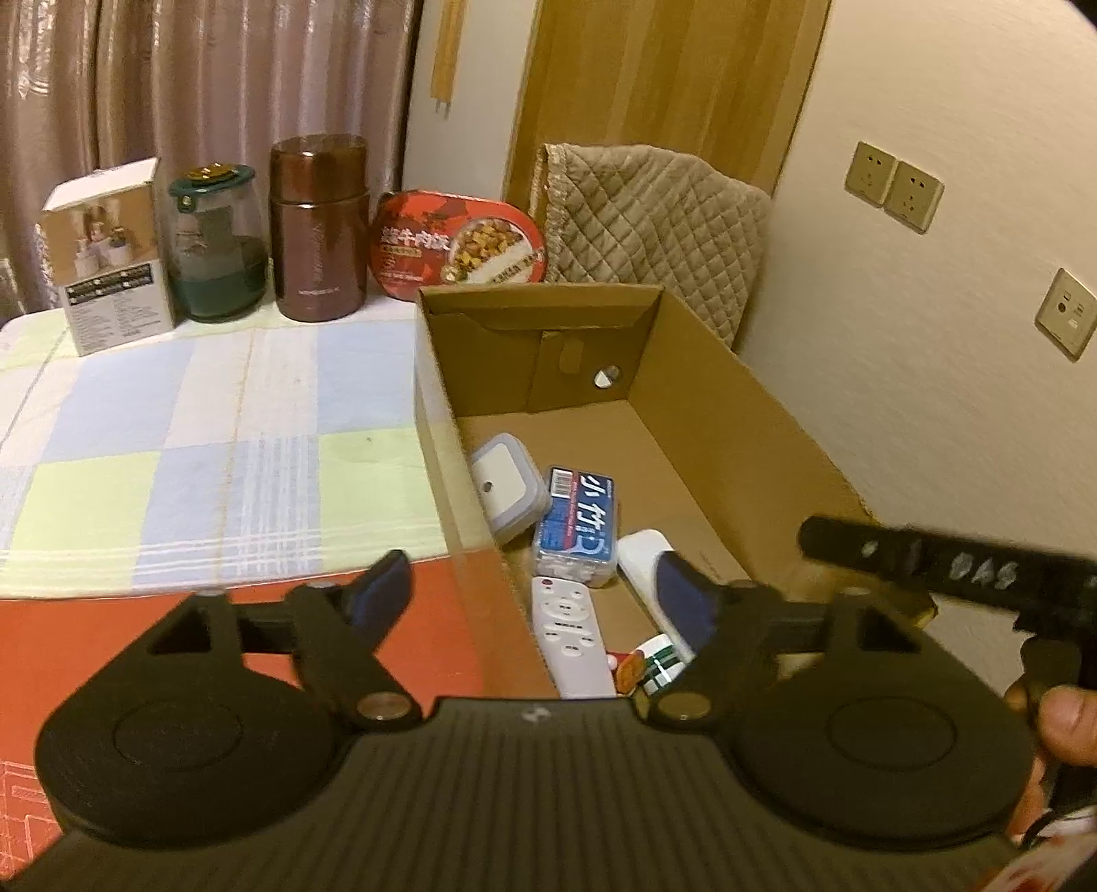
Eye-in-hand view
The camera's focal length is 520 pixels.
Which way should I slide the crop box to centre the green jar, right or left?
=> Left
Where should a highlight box go to cover the checked cloth near (205, 438), right or left?
=> Left
In Hebrew reading order, which of the brown flask or the blue pack would be read first?
=> The blue pack
Putting the green jar and the white remote in a lunchbox without changing their sideways order in the image, on which side does the green jar end up: right or left?
=> Left
From the camera's view, to catch the brown flask before it topples sideways into the white remote, put the support on its right or left side?
=> Right
With scissors working up from the picture's bottom, which of the brown flask or the blue pack do they reach first?
=> The blue pack
